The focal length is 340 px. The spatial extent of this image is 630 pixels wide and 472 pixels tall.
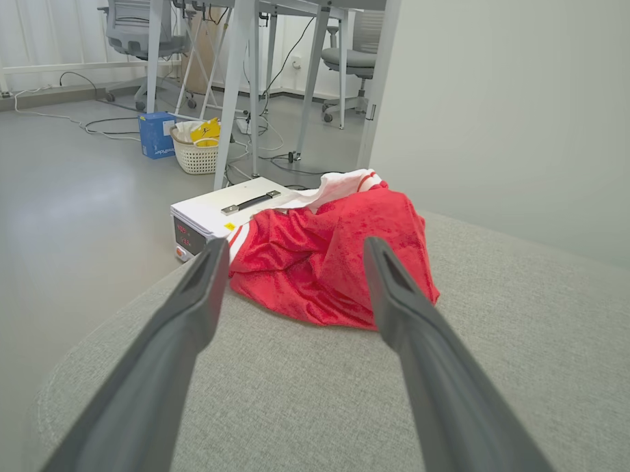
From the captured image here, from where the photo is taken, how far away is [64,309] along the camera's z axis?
29.65 inches

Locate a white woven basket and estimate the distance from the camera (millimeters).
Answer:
(197, 158), 1420 millimeters

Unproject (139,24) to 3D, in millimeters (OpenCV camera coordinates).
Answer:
(-1173, -1426, 2058)

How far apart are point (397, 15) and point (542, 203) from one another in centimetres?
45.4

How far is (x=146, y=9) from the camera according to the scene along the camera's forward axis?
201.4cm

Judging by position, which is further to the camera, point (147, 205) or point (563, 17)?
point (147, 205)

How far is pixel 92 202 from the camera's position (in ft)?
3.872

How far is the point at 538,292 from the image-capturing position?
1.181ft

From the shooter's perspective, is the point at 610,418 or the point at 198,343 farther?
the point at 610,418

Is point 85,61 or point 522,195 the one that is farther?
point 85,61

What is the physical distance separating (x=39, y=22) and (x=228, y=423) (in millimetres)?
2995

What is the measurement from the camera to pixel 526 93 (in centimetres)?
59.7

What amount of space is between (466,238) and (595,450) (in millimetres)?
266

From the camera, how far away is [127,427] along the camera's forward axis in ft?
0.173

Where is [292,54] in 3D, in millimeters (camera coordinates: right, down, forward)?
(-201, -1606, 2874)

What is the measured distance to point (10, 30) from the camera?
186.6 cm

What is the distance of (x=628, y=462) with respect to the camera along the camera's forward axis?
22.2 centimetres

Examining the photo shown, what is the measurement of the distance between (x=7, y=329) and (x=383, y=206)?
90.3 cm

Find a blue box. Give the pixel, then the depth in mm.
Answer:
[155, 134], 1494 mm
